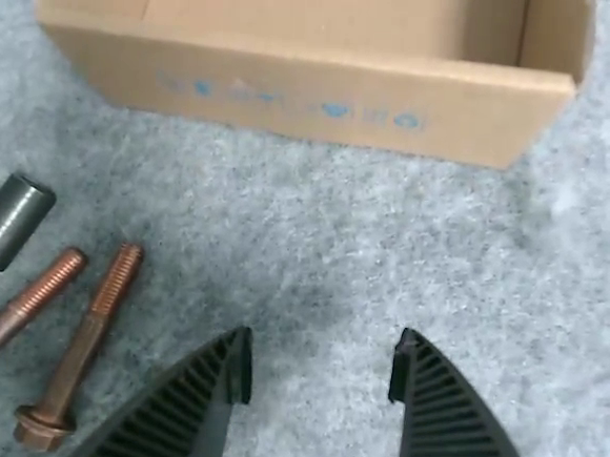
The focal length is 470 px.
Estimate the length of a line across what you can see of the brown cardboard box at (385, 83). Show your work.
Physical size ≈ 15.3 cm
Endpoints: (90, 83), (578, 83)
Size in the image = 578 − 90 = 488 px
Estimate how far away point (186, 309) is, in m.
0.168
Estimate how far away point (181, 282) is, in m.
0.170
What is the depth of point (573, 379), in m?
0.151
